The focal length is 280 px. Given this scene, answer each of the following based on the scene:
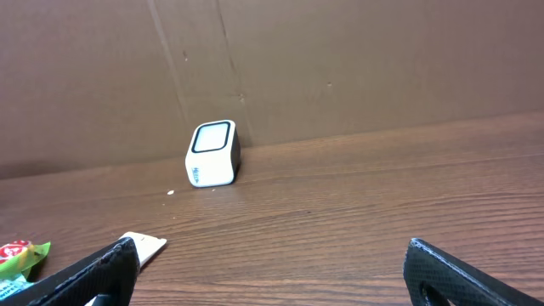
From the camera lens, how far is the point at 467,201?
1.190ft

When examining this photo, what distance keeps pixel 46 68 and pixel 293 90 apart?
1.957ft

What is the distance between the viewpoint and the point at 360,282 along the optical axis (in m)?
0.29

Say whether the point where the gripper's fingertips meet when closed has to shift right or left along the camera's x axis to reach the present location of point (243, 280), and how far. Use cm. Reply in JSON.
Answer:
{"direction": "left", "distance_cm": 3.0}

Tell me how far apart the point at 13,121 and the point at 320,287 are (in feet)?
2.94

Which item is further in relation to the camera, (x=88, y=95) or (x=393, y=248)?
(x=88, y=95)

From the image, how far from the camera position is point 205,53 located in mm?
593

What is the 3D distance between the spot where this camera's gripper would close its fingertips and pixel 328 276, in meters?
0.24

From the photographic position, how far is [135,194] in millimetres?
564

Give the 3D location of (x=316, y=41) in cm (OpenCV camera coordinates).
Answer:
(9.5, -22.3, 55.5)

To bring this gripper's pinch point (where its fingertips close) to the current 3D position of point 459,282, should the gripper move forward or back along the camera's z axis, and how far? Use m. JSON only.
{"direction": "back", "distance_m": 0.027}

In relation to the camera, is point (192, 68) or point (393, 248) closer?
point (393, 248)

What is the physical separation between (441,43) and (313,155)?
326 mm

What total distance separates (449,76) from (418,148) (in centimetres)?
17.1

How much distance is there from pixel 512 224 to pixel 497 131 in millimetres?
275

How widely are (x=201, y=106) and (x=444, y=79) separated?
1.712ft

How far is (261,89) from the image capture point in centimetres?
61.2

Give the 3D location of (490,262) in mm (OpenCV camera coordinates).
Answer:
(225, 112, 278)

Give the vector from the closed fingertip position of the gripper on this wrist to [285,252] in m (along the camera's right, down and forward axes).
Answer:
(0.020, 0.091, 0.249)

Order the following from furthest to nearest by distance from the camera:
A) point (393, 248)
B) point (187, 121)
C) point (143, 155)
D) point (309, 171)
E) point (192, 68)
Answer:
point (143, 155)
point (187, 121)
point (192, 68)
point (309, 171)
point (393, 248)

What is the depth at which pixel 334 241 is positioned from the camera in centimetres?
34.4

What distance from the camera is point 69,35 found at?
2.018ft

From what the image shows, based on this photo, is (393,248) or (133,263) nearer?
(133,263)

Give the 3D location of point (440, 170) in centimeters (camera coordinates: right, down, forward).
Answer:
(27.3, 3.0, 43.7)

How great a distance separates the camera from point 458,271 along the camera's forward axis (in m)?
0.07

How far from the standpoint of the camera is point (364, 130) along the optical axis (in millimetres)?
620

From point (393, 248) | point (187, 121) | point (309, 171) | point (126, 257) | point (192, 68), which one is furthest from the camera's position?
point (187, 121)
